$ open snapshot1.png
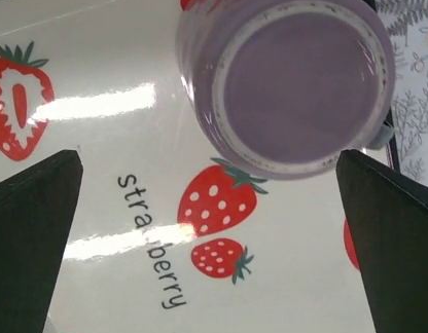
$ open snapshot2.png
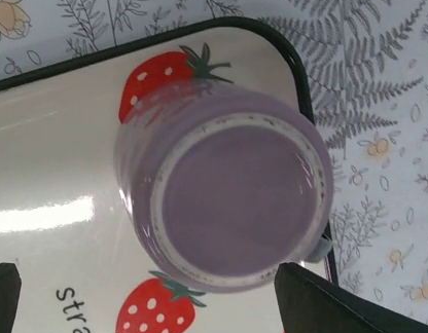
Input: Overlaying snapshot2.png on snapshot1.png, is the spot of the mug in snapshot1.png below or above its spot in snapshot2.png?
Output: above
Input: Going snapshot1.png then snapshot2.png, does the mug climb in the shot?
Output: no
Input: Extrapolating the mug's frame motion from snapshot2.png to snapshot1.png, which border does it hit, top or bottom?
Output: top
